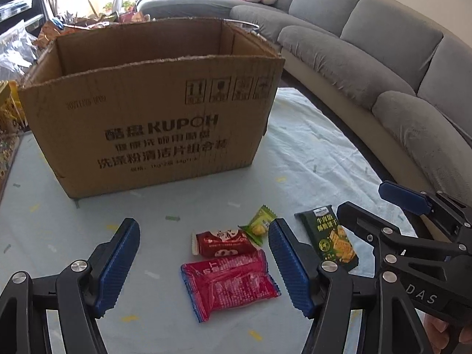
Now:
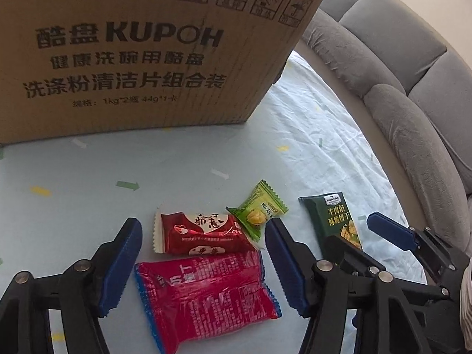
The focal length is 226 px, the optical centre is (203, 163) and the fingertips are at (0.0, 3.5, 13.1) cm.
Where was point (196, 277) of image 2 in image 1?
[219, 269]
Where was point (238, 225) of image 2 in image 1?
[245, 235]
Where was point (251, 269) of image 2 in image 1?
[256, 263]
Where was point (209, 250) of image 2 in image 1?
[227, 252]
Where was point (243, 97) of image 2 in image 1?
[243, 149]
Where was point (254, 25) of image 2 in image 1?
[236, 106]
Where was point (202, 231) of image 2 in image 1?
[221, 240]
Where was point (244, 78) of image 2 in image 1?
[240, 138]
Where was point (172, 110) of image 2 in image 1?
[196, 166]
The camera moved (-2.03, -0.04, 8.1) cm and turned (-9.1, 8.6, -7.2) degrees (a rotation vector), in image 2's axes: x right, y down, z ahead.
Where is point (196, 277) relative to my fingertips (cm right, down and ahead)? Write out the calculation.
Same point in image 1: (219, 269)
Lens distortion: too large to triangulate
Estimated depth ≈ 11.1 cm
Right of the camera ≈ -0.4 cm
Down from the camera ≈ 6.2 cm
From the fingertips = (right, down, depth) - fingertips = (-0.4, 6.2, 11.1) - (0.0, 3.5, 13.1) = (-0.4, 2.7, -2.0) cm
Between the fingers? no
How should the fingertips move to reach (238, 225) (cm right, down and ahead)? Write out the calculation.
Same point in image 1: (245, 235)
Lens distortion: small
With the camera's turn undone = (245, 235) rotated by (9.1, -8.6, 7.2) degrees = (203, 199)
Shift in x = 203 - 238 = -35 px
Pixels from centre = 203 - 203 = 0 px
Depth = (focal length × move right - pixels from centre × move ahead) / shift = (226 × (-2.03) - 0 × 8.1) / (-35) = (-458.78 - 0) / (-35) = -458.78 / (-35) = 13.1 cm
Right of the camera = (x - centre x) × depth / focal length = (238 - 203) × 13.1 / 226 = 2.0 cm
Down from the camera = (y - centre y) × depth / focal length = (225 - 163) × 13.1 / 226 = 3.6 cm
From the fingertips = (right, down, depth) - fingertips = (2.0, 3.6, 13.1) - (0.0, 3.5, 13.1) = (2.0, 0.1, 0.0) cm
Between the fingers? maybe
